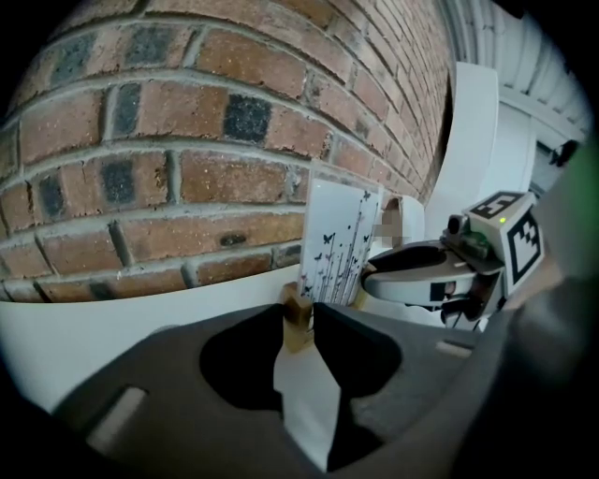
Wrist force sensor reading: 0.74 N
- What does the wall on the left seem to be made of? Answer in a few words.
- Bricks and mortar.
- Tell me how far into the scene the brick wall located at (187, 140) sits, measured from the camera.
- 8.4 centimetres.
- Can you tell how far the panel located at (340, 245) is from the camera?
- 10.8 centimetres.
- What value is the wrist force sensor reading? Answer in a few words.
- 0.74 N
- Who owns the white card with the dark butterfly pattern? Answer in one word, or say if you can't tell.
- Unknown
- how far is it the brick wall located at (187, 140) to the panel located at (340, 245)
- 15.1 centimetres.
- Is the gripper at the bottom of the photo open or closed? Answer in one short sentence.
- The gripper is nearly closed, with a small brown object between its tips.
